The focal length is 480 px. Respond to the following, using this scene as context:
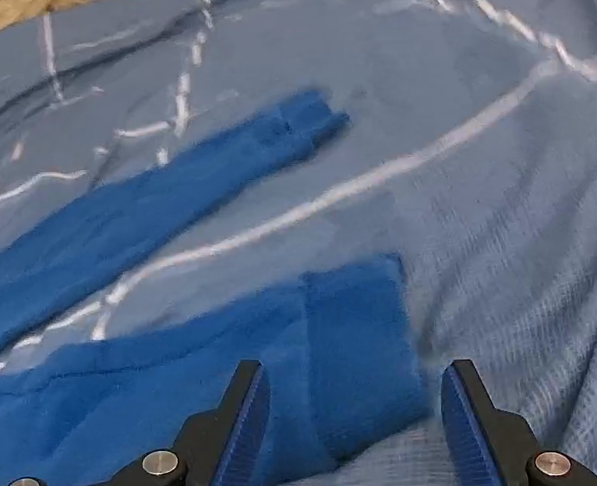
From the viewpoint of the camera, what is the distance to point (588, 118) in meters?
0.192

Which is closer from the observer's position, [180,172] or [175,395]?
[175,395]

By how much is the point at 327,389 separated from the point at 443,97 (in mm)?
234

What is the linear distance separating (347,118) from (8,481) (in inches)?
12.40

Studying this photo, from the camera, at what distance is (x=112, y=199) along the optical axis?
0.397 metres

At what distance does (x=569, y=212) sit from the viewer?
0.160m

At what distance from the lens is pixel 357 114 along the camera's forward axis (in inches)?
13.42

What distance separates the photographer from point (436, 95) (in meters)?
0.308

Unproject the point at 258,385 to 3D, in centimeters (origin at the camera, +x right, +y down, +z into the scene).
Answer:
(-1.0, 3.3, 10.9)

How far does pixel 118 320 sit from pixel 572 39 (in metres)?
0.351

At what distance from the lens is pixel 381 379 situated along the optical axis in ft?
0.436

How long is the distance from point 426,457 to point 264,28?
0.600 m

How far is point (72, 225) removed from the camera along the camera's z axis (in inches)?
15.47

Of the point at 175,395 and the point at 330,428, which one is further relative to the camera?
the point at 175,395

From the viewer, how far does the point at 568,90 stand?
22.1 centimetres

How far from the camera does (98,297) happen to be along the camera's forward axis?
0.304m

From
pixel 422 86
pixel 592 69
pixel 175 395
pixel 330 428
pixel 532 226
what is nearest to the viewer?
pixel 330 428

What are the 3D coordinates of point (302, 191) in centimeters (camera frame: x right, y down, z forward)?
(0.2, -3.1, 29.3)

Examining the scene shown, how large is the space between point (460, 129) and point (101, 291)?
254mm

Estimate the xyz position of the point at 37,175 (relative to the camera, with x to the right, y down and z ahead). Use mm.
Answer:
(-313, -78, 509)

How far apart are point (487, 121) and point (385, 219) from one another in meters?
0.091

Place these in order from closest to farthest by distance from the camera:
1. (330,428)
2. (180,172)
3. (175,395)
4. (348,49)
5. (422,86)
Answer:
(330,428) < (175,395) < (422,86) < (180,172) < (348,49)
